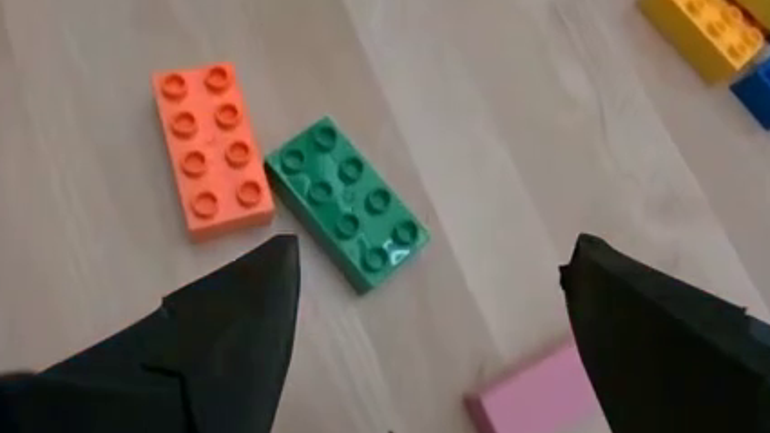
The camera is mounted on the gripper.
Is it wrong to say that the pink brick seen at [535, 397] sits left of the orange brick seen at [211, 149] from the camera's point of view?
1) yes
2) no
1

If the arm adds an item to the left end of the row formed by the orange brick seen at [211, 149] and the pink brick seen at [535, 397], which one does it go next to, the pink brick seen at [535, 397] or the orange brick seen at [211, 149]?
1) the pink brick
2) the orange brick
2

